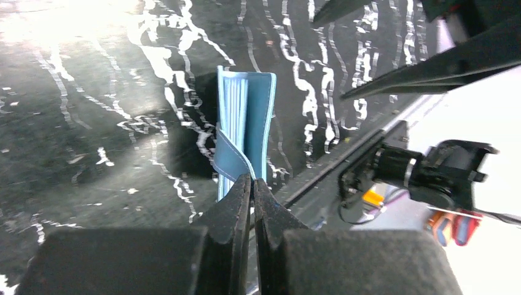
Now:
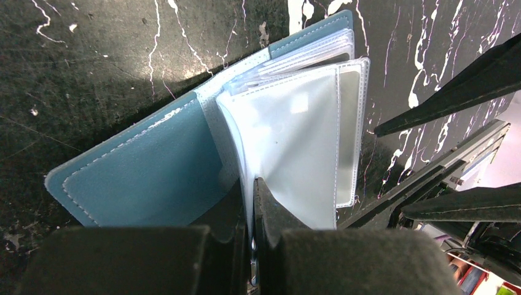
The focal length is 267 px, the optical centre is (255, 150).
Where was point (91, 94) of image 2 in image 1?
[35, 136]
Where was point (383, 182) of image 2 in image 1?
[307, 153]
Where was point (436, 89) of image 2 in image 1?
[325, 70]
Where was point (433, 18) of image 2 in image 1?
[287, 24]
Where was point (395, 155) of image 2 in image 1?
[309, 130]
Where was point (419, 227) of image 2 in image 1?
[374, 187]
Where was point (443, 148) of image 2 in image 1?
[369, 114]
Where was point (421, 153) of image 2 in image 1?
[341, 123]
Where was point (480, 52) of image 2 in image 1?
[362, 32]
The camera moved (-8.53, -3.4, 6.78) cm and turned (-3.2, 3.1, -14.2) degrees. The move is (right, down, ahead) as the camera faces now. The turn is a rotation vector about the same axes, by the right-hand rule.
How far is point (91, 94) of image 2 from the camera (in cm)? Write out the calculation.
Match in image 1: (35, 136)
Lens distortion: small
Corrected for the turn = (35, 136) rotated by (3.2, -3.1, 14.2) degrees = (20, 61)
Parallax in x = 20 - 91 = -71 px
Pixels from centre = 20 - 255 = -235 px
Depth = (focal length * move right - pixels from centre * move ahead) / parallax = (267 * (-8.53) - (-235) * 6.78) / (-71) = (-2277.51 - (-1593.3)) / (-71) = -684.21 / (-71) = 9.6 cm
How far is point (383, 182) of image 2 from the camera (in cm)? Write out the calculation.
Match in image 1: (307, 153)
Lens distortion: small
Corrected for the turn = (307, 153) rotated by (3.2, -3.1, 14.2) degrees = (292, 149)
Parallax in x = 292 - 383 = -91 px
Pixels from centre = 292 - 255 = 37 px
Depth = (focal length * move right - pixels from centre * move ahead) / parallax = (267 * (-8.53) - 37 * 6.78) / (-91) = (-2277.51 - 250.86) / (-91) = -2528.37 / (-91) = 27.8 cm
